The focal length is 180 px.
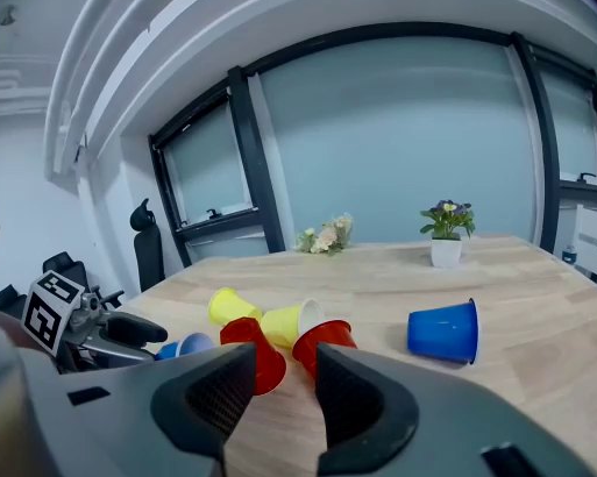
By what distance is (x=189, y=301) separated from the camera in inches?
16.38

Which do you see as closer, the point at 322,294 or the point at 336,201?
the point at 322,294

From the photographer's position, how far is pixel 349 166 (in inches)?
34.39

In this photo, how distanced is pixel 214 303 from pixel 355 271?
1.060 feet

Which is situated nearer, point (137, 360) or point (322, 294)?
point (137, 360)

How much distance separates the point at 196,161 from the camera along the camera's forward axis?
1.127 metres

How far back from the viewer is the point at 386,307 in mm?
266

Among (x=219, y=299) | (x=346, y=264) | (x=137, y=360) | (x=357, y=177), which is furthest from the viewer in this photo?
(x=357, y=177)

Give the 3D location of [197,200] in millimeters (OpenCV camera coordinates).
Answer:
(-772, -305, 1224)

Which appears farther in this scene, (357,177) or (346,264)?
(357,177)

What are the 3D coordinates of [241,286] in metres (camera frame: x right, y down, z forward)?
(-0.157, 0.132, 0.455)

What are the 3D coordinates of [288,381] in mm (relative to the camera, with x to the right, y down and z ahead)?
(-10, 169, 169)

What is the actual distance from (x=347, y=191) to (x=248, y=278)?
26.97 inches

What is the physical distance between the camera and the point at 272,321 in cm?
21.7

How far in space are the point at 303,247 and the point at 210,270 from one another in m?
0.391

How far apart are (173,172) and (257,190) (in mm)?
876

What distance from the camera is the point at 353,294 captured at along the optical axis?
32.5cm

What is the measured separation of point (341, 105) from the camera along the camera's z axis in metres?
0.793

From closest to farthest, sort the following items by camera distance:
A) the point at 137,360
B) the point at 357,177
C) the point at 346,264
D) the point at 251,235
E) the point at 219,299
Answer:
the point at 137,360 < the point at 219,299 < the point at 346,264 < the point at 357,177 < the point at 251,235

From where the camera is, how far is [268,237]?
3.307 feet

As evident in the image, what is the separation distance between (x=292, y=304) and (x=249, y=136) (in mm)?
909

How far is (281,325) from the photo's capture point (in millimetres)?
205

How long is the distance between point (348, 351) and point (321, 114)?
1.039m
